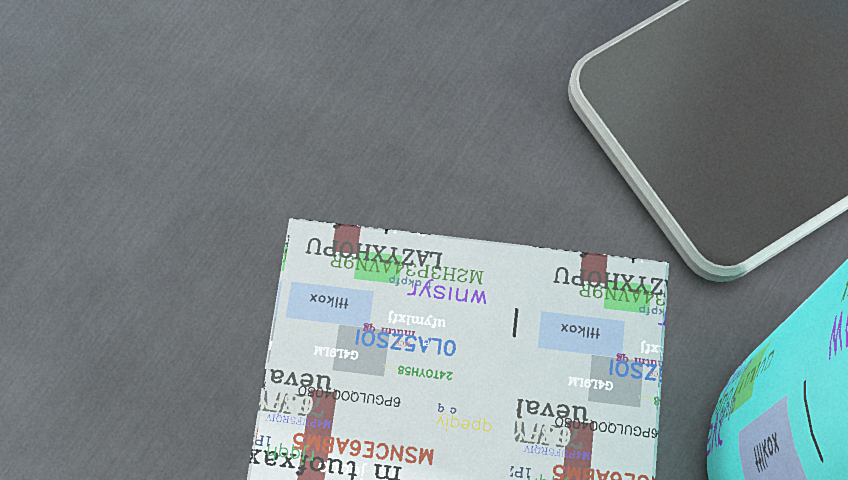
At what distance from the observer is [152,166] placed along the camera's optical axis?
335mm

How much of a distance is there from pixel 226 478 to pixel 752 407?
0.123 meters

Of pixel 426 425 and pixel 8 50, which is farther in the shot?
pixel 8 50

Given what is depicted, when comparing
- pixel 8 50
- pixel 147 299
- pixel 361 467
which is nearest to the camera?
pixel 361 467

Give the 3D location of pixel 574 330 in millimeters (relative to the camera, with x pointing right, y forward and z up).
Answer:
(34, 295, -20)

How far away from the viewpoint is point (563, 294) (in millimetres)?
298

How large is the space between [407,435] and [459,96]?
0.098 metres

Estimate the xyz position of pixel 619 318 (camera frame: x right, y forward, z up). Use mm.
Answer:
(44, 296, -18)

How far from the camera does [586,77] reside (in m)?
0.335

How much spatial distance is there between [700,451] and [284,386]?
10.0cm

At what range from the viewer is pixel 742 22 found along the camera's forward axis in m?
0.341

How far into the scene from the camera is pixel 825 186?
1.071 feet

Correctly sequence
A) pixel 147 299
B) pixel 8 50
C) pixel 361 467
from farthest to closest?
pixel 8 50, pixel 147 299, pixel 361 467

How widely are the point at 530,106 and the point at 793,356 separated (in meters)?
0.121

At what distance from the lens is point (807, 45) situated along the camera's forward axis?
0.339m

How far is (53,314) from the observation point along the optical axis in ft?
1.059

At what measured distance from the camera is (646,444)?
287mm

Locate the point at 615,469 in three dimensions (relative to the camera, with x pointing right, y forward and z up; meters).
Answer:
(0.041, 0.285, -0.049)

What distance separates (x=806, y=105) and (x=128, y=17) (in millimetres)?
177

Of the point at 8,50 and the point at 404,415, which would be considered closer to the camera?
the point at 404,415

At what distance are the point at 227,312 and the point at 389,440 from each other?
60 millimetres

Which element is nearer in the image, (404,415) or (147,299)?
(404,415)

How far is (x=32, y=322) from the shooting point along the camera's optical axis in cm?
32.2
